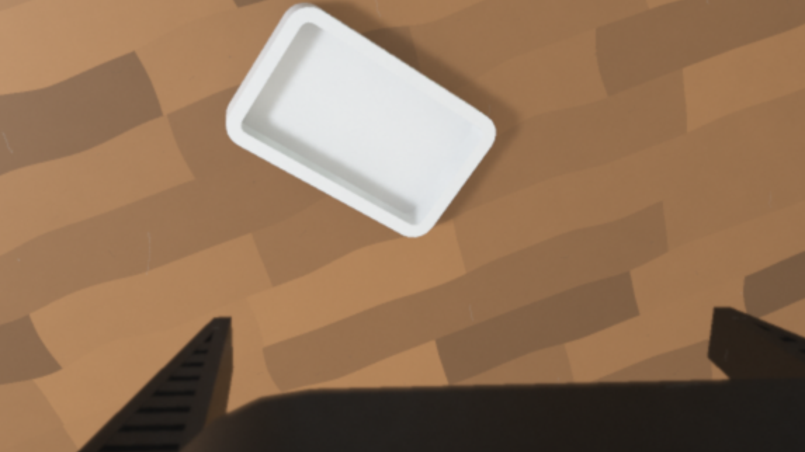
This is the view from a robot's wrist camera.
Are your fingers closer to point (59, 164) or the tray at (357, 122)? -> The tray
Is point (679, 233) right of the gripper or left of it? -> Right
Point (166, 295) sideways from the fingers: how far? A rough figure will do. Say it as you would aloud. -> One hundred twenty-two millimetres to the left
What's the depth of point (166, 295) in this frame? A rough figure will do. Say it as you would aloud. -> Four hundred seventeen millimetres
